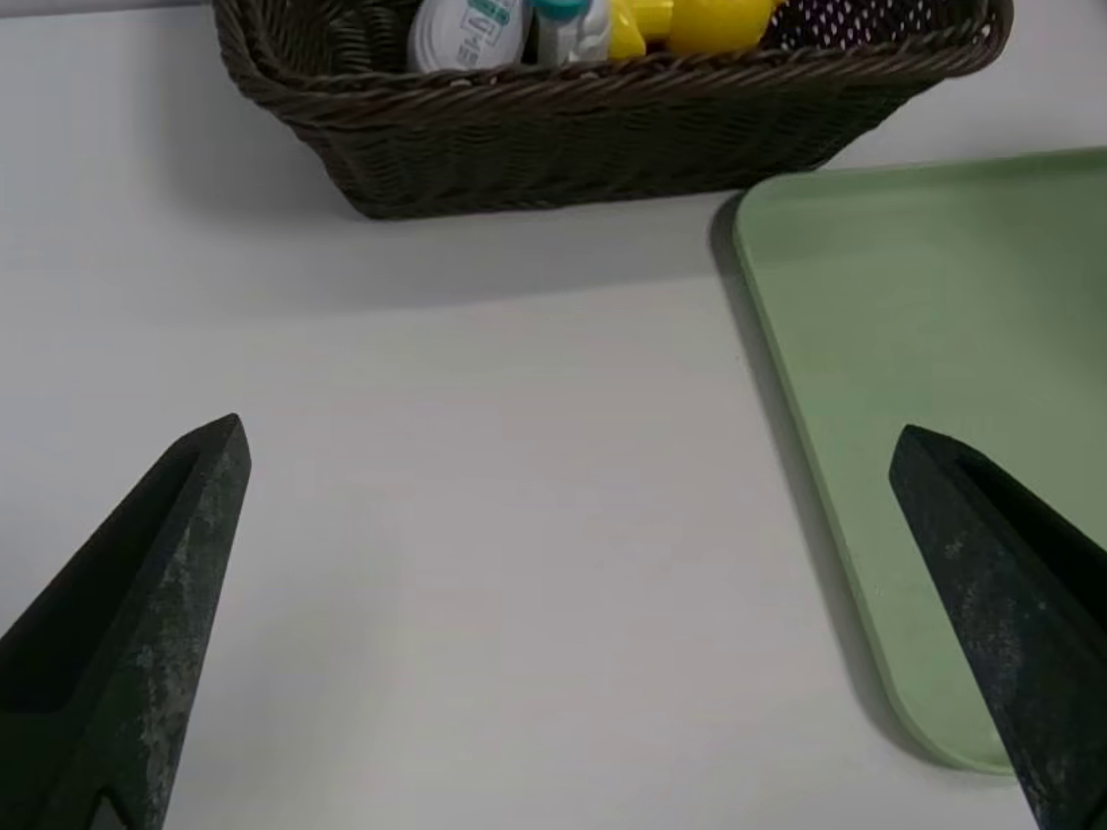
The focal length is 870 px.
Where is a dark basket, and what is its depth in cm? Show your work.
Position in the image: (444, 141)
Opposite edges: (254, 101), (905, 101)
Size in pixels = 905 - 254 = 651 px
Real size ≈ 25.3 cm
Distance from the camera = focal length * real size / size in pixels = 870 * 25.3 / 651 = 33.8 cm
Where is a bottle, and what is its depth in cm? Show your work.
Position in the image: (468, 23)
Opposite edges: (412, 28), (525, 28)
Size in pixels = 525 - 412 = 113 px
Real size ≈ 4.8 cm
Distance from the camera = focal length * real size / size in pixels = 870 * 4.8 / 113 = 37.0 cm
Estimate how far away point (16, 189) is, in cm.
40.0
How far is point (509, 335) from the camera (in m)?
0.373
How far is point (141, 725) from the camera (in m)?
0.083
